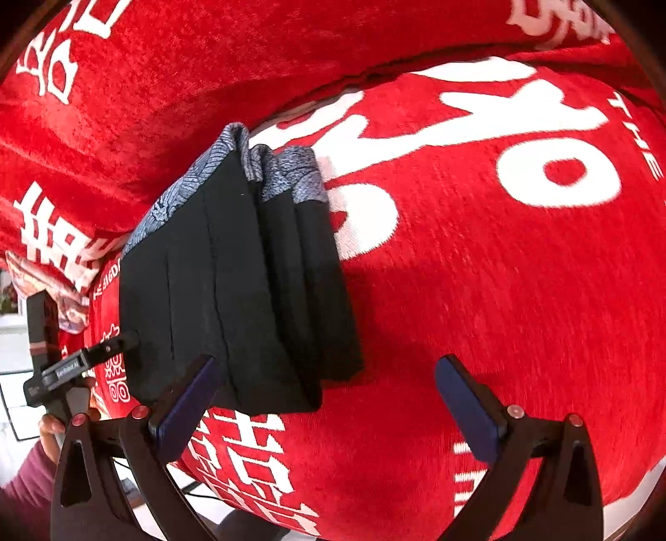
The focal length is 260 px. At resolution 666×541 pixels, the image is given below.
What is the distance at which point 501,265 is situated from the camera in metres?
0.130

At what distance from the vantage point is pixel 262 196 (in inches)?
6.14

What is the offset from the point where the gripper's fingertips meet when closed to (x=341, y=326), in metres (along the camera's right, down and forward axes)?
(0.007, -0.011, 0.022)

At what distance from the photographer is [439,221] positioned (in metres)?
0.151

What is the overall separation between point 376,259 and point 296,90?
16.9cm

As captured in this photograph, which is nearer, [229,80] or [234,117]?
[229,80]

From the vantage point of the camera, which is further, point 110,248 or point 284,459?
point 110,248

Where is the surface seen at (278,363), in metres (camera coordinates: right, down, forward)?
(-0.026, 0.043, 0.129)

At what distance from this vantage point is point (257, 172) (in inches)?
5.99

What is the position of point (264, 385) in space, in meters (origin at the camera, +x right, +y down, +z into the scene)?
(-0.035, 0.057, 0.132)

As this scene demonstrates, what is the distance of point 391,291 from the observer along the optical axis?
16.0 cm

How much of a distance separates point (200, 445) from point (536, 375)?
0.360 m

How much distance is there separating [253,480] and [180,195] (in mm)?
291

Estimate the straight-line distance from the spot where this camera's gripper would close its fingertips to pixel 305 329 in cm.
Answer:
1.9

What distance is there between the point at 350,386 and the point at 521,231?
154mm

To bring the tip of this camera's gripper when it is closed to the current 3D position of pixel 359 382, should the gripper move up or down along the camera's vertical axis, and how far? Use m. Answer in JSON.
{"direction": "down", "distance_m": 0.031}

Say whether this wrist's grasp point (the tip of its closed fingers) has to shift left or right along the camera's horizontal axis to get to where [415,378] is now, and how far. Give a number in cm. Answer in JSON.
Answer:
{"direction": "right", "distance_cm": 5.4}

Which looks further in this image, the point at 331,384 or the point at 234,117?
the point at 234,117

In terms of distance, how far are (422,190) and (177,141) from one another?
0.794 ft

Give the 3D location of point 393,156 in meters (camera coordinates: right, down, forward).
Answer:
(0.049, -0.094, 0.170)

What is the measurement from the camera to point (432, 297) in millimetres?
148

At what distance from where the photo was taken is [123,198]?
283 millimetres

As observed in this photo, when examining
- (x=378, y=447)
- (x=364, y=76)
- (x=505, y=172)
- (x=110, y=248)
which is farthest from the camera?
(x=110, y=248)

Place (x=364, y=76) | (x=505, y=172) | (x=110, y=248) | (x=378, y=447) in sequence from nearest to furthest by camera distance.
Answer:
(x=505, y=172) < (x=378, y=447) < (x=364, y=76) < (x=110, y=248)

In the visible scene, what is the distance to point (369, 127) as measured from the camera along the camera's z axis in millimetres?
181

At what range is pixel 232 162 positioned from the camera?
143 millimetres

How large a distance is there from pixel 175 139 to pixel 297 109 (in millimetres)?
130
